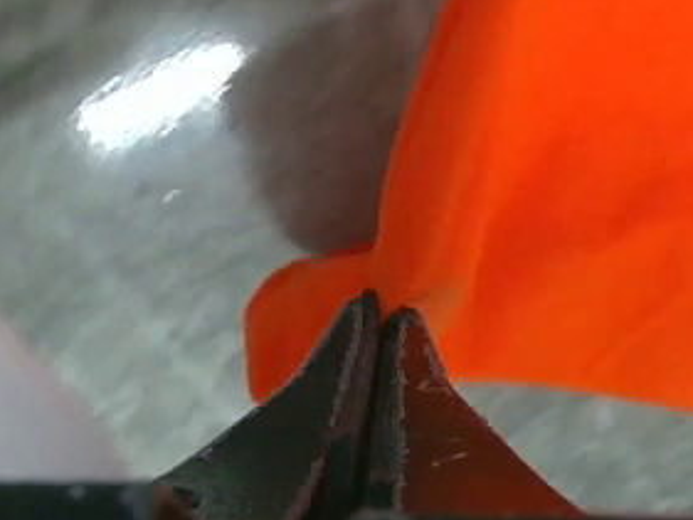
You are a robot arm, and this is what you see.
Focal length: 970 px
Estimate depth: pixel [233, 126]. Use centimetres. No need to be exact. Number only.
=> 20
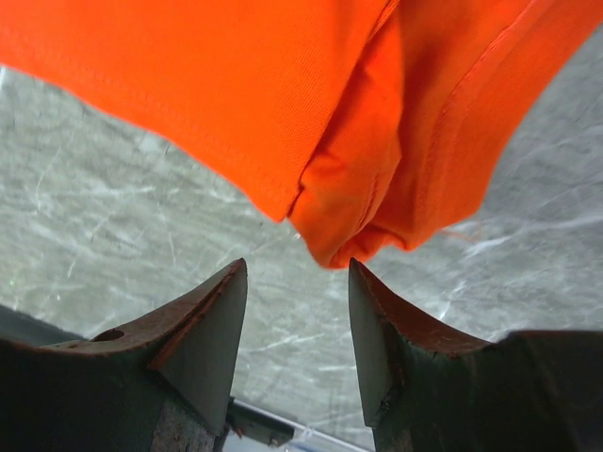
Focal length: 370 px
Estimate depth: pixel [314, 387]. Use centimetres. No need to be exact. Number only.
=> 33
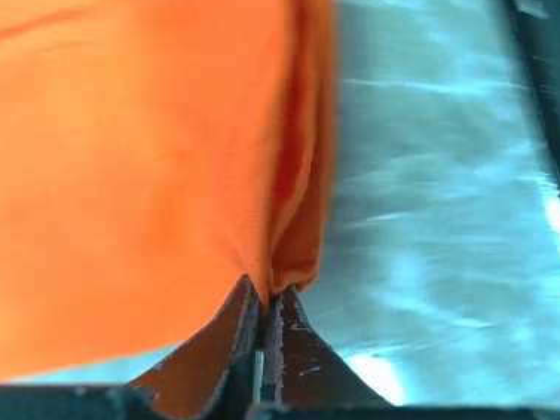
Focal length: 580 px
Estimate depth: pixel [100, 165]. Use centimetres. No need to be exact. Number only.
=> 19
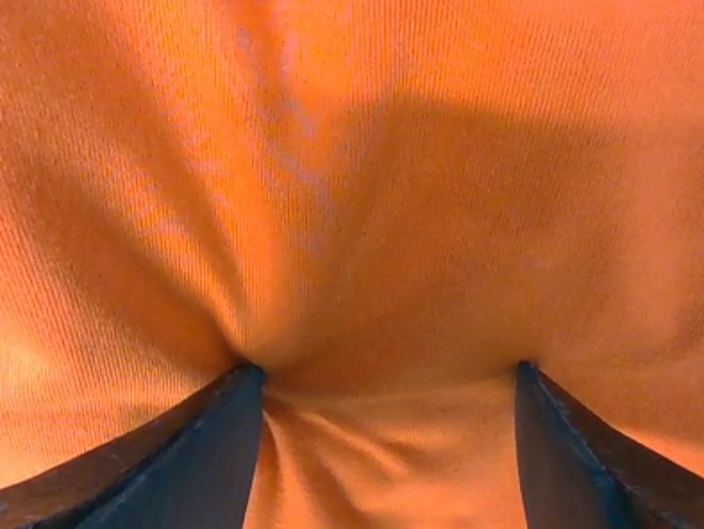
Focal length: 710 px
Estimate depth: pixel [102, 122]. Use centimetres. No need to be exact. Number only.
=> 12
